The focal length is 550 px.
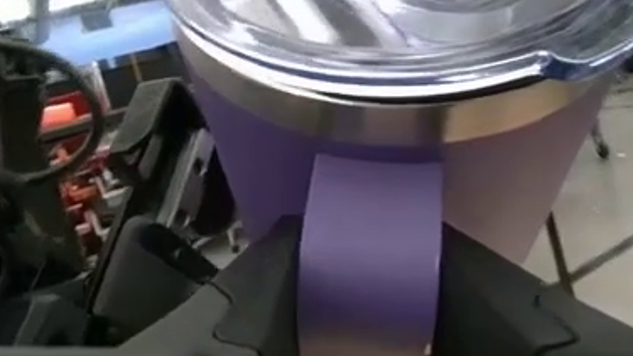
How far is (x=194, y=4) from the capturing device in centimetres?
10.2

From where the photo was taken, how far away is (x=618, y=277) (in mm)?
2294

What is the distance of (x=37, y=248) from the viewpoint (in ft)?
0.508

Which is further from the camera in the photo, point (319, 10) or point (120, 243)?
point (120, 243)

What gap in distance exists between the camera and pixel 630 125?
13.900ft

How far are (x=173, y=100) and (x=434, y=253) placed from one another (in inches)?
4.82

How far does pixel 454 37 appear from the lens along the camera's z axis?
0.302ft

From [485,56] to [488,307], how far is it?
4.1cm

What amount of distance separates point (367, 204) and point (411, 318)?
0.019 metres

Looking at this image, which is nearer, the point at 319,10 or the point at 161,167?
the point at 319,10

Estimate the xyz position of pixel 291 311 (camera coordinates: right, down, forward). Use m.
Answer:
(-0.004, 0.020, 0.083)

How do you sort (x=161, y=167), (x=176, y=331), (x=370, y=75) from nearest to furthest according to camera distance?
1. (x=176, y=331)
2. (x=370, y=75)
3. (x=161, y=167)

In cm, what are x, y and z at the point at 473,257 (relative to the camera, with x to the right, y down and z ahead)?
(2.4, 1.2, 8.4)

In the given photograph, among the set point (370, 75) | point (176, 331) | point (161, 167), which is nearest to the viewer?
point (176, 331)

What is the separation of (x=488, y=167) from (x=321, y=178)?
30mm

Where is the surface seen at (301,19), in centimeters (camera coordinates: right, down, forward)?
(-0.3, -2.9, 9.8)

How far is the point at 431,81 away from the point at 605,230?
2981 mm

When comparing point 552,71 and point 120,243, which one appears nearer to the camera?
point 552,71

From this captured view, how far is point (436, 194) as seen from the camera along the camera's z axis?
9.0cm

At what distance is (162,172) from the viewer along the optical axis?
17.9 cm

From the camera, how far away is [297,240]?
0.091 m

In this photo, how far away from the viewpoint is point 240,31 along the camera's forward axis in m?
0.097
